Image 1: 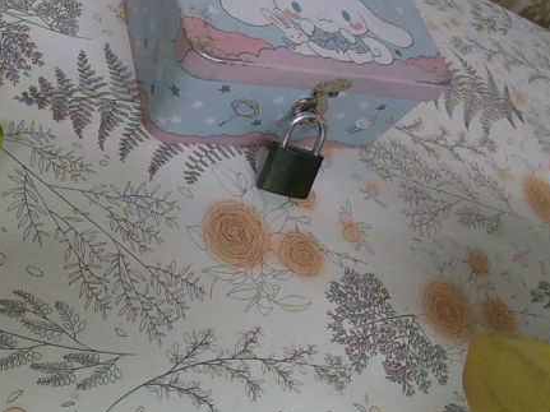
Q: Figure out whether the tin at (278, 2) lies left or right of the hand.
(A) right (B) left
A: A
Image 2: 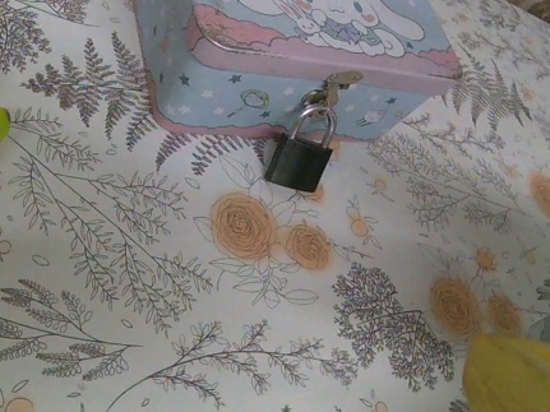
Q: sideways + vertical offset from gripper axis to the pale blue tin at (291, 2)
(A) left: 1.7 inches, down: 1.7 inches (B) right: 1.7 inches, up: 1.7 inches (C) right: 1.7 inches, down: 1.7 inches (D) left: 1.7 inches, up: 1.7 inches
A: B
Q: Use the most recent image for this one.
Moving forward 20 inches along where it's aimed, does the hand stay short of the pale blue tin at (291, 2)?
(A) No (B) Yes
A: A
